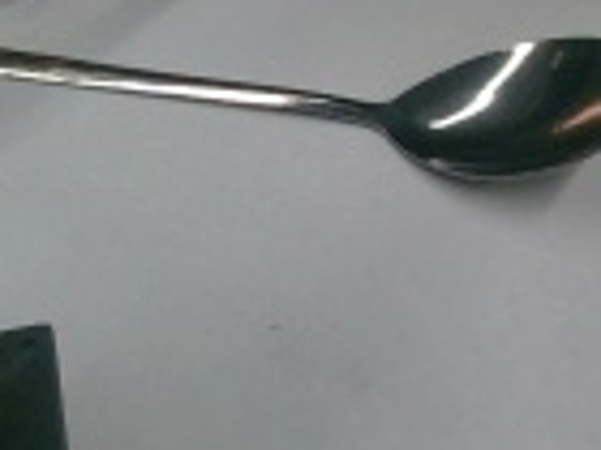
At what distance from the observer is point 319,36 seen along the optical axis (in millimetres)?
209

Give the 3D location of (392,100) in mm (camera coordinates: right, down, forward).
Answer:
(19, -25, 187)

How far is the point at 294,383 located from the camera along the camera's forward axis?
14.9 centimetres

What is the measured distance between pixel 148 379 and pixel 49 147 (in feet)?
0.186

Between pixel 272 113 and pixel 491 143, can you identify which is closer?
pixel 491 143

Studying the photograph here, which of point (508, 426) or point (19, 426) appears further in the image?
point (508, 426)

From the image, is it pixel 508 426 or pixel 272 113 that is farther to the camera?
pixel 272 113

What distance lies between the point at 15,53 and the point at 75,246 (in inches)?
2.16

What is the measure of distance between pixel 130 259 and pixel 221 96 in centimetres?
4.5

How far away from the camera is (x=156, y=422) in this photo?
144mm

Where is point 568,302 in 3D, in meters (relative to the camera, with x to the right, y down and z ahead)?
(0.048, 0.014, 0.161)

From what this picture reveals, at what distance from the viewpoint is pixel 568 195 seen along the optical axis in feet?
0.586

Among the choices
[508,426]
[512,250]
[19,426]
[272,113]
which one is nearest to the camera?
[19,426]

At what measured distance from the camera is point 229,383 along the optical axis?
0.149 m

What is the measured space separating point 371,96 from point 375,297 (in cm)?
5.3

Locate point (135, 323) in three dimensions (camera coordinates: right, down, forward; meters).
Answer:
(-0.026, 0.016, 0.157)

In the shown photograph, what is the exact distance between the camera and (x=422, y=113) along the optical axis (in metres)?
0.180

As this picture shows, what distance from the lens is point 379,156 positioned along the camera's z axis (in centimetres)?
18.4

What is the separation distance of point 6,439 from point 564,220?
0.123 meters

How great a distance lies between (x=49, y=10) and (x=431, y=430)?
0.417 feet

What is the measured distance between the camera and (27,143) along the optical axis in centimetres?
18.5

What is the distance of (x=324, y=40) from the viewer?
208 millimetres

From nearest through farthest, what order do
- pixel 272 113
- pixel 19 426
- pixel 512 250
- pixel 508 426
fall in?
pixel 19 426 < pixel 508 426 < pixel 512 250 < pixel 272 113
